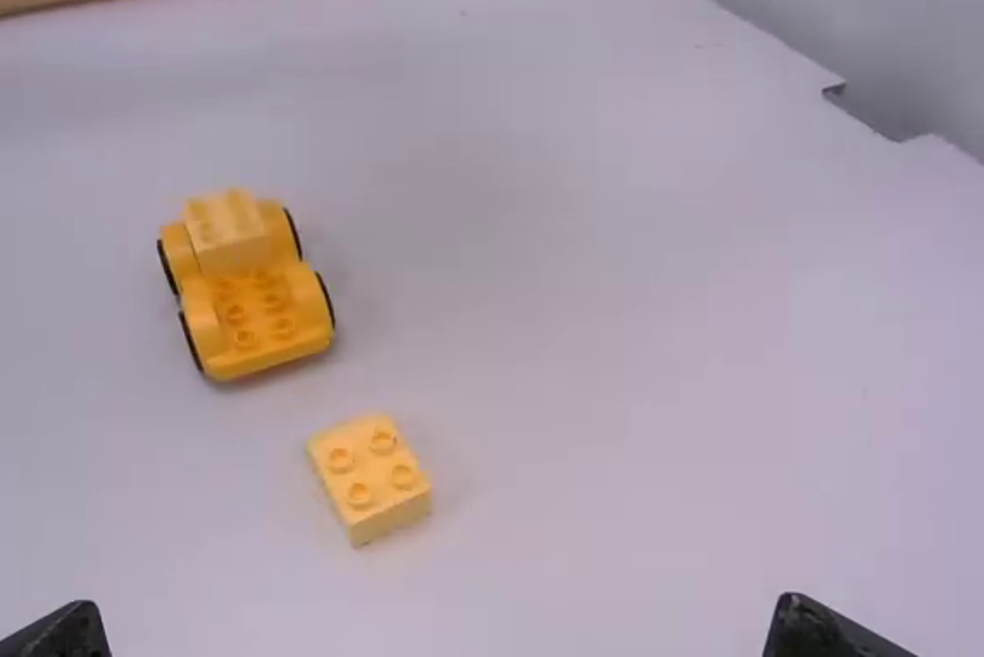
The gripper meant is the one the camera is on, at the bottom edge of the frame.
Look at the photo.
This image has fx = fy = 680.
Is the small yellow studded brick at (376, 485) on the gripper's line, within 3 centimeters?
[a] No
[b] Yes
[a]

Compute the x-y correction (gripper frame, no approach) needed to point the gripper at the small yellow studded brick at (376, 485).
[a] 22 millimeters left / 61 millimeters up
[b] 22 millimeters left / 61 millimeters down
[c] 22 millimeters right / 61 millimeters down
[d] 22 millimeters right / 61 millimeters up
[b]

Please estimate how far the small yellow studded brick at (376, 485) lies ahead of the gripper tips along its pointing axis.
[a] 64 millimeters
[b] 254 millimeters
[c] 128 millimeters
[c]

